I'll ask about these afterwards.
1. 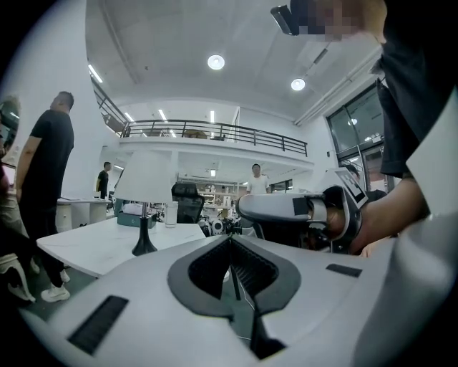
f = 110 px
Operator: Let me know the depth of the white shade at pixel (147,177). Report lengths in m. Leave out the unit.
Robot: 0.27
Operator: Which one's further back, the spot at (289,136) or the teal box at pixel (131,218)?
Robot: spot at (289,136)
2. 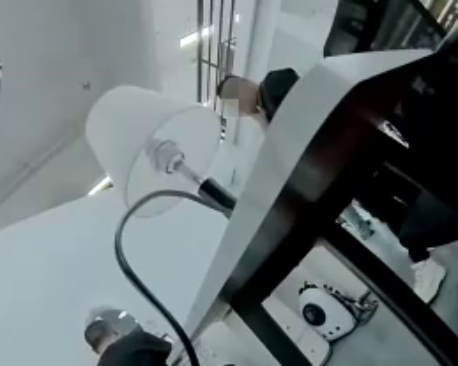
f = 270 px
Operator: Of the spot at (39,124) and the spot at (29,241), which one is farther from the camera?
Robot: spot at (39,124)
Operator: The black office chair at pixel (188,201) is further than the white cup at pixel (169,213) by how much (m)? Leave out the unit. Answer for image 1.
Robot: 0.62
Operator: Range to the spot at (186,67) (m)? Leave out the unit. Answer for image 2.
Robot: 5.35
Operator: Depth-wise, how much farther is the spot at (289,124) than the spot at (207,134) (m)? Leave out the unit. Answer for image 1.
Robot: 0.61
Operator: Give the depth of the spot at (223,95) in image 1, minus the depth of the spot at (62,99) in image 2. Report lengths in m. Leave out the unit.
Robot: -0.95
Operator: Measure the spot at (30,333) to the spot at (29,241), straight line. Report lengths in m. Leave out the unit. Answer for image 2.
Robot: 0.92
